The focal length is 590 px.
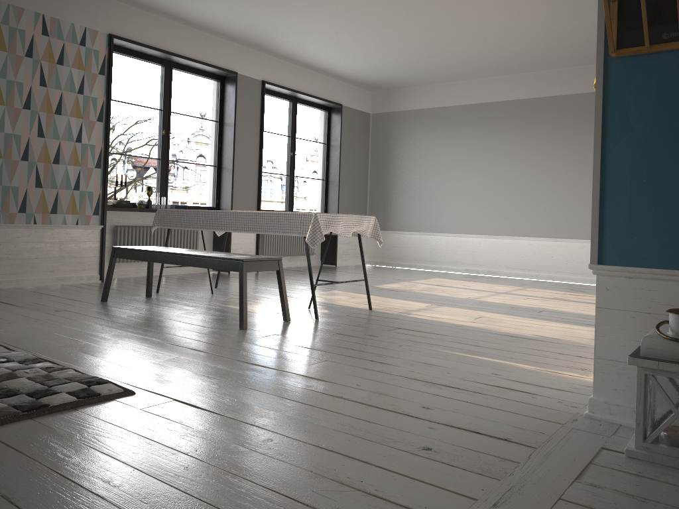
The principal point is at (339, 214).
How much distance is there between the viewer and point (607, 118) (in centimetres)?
229

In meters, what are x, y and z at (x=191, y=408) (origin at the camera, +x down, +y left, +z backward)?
(0.74, 0.56, -2.23)

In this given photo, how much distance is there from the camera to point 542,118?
8436mm

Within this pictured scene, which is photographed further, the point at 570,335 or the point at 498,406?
the point at 570,335

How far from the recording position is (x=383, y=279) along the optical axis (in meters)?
7.61

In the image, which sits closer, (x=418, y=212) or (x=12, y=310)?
(x=12, y=310)

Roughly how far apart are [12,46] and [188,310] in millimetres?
3098

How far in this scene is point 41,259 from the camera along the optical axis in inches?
224

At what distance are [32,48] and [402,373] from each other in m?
4.83

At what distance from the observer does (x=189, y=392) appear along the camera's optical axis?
242cm

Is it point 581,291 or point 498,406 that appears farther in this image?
point 581,291

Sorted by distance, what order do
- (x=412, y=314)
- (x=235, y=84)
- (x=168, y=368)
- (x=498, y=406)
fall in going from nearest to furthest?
1. (x=498, y=406)
2. (x=168, y=368)
3. (x=412, y=314)
4. (x=235, y=84)

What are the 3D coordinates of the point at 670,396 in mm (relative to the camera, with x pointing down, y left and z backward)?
(581, -1056, -1870)

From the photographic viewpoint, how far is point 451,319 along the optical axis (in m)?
4.56

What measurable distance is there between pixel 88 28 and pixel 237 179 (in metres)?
2.56

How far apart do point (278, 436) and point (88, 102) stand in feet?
16.7

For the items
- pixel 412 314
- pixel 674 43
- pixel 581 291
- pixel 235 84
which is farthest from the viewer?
pixel 235 84

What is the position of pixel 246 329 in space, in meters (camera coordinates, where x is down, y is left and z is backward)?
(0.75, 0.61, -3.83)

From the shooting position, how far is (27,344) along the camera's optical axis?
316 centimetres

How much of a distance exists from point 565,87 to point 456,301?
4.23 meters

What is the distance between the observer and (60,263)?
19.1 feet

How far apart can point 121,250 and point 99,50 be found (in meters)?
2.55

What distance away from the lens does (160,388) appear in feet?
8.04
